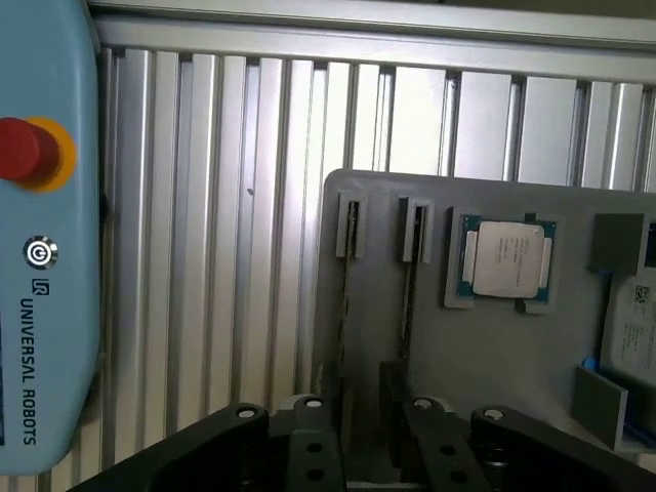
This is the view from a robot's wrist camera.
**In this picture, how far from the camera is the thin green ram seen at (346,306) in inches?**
9.4

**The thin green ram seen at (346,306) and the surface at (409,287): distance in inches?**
1.5

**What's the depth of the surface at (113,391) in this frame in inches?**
10.0

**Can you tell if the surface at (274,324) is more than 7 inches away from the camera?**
Yep

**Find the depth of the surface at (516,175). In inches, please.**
9.7

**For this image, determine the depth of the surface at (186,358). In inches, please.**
9.9

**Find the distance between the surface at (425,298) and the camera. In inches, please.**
9.5

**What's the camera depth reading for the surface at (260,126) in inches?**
9.6

